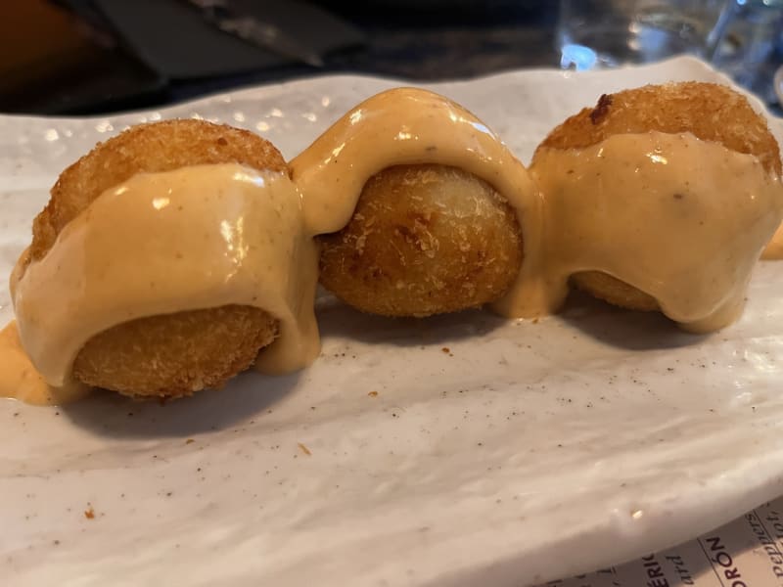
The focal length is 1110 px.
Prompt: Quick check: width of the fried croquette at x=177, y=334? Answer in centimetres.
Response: Approximately 4.6 centimetres.

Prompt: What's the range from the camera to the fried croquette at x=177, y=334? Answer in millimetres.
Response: Somewhere near 185 millimetres.

